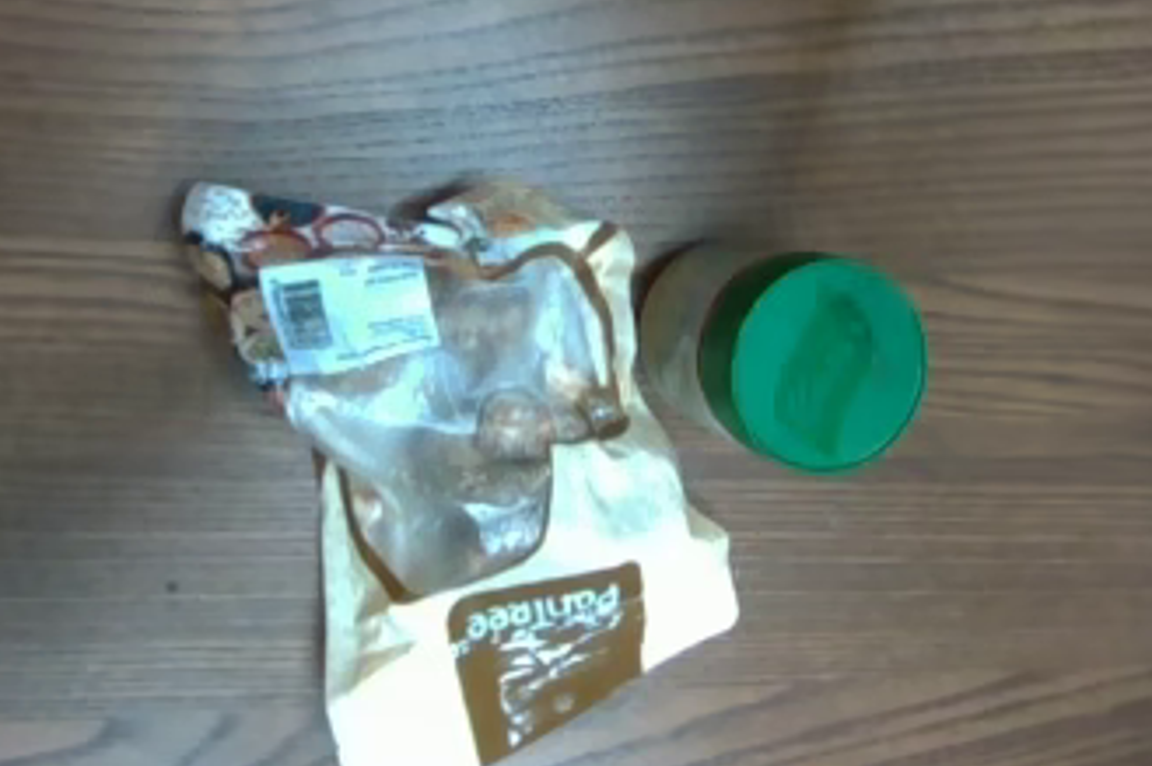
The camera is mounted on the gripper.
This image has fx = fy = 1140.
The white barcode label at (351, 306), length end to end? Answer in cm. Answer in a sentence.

Physically, the white barcode label at (351, 306) is about 4.8 cm in length.

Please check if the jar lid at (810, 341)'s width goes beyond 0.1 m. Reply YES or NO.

NO

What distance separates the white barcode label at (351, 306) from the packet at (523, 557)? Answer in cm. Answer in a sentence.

The packet at (523, 557) lies at a distance from the white barcode label at (351, 306) of about 10.0 cm.

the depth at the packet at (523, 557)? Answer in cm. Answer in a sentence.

The distance between the lens and the packet at (523, 557) is 37.0 cm.

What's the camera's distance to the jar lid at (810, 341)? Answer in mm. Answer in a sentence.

Seen from the camera, the jar lid at (810, 341) lies at a depth of 341 mm.

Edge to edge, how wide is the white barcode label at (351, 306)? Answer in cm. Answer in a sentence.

The physical width of the white barcode label at (351, 306) comes out to 3.3 cm.

